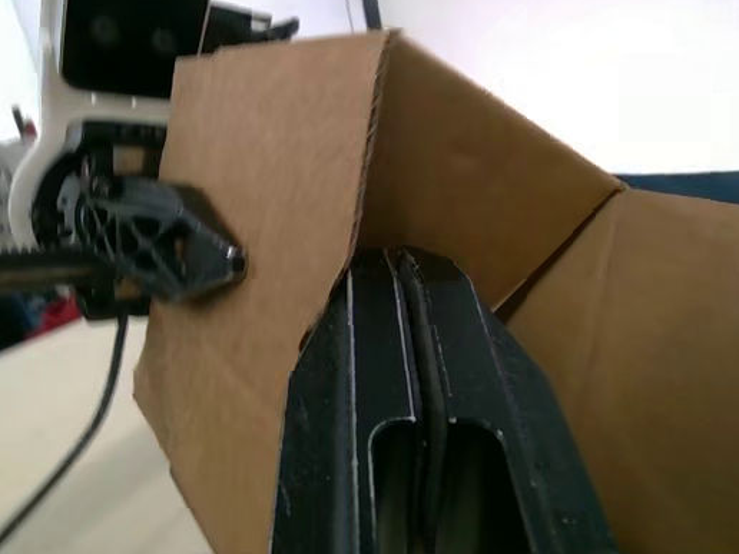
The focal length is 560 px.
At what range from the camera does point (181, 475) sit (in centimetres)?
13.0

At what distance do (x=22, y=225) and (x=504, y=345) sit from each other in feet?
0.544

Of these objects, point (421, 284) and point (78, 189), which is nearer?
point (421, 284)

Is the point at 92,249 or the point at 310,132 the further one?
the point at 92,249

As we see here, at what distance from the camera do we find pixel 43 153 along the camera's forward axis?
0.169 meters

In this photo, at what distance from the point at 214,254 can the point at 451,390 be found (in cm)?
6.2

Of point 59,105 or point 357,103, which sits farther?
point 59,105

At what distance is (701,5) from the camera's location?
24.58 inches

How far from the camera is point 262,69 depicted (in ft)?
0.338

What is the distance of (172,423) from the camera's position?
13.8 cm

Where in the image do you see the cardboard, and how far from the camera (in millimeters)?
[272, 172], 99 millimeters

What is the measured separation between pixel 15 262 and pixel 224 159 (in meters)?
0.075

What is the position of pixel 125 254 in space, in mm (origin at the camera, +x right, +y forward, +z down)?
(-59, 133, -6)

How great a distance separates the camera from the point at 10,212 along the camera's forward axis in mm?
172

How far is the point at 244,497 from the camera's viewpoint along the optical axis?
10.4 cm

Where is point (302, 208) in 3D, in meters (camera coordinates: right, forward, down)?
(-0.011, 0.090, -0.011)

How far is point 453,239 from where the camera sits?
4.10 inches

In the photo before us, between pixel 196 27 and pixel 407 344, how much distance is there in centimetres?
14.8
